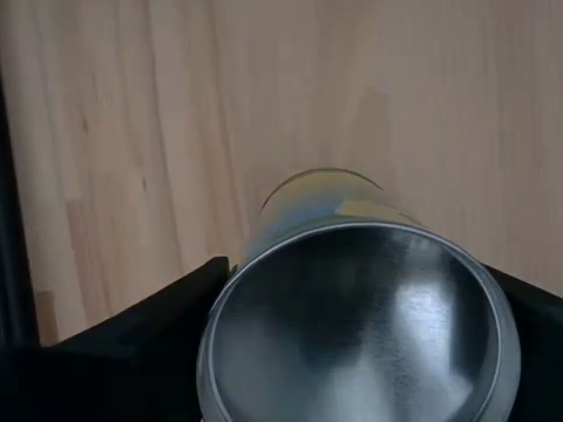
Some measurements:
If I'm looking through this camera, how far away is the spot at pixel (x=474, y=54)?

It's about 19.0 centimetres away.

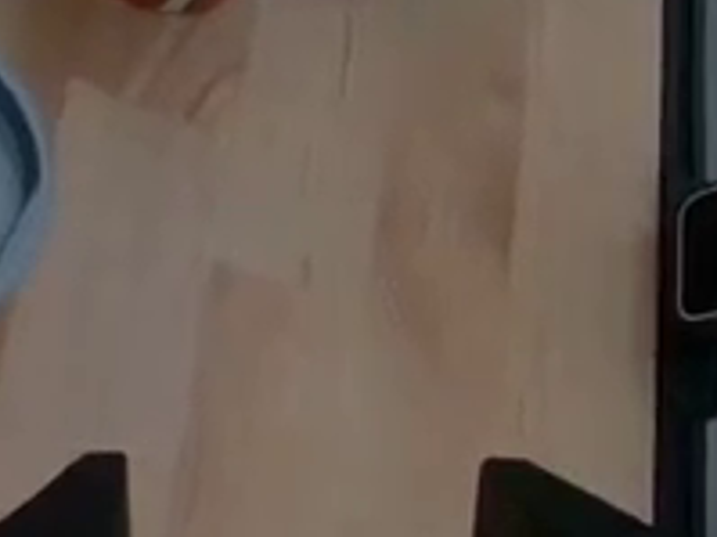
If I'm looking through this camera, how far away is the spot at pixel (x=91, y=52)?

It's about 29.1 centimetres away.

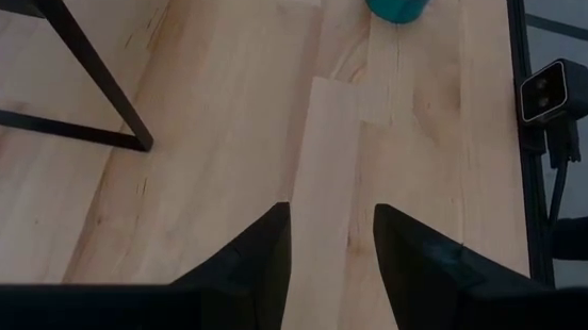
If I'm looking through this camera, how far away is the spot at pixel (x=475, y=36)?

It's about 34.3 centimetres away.

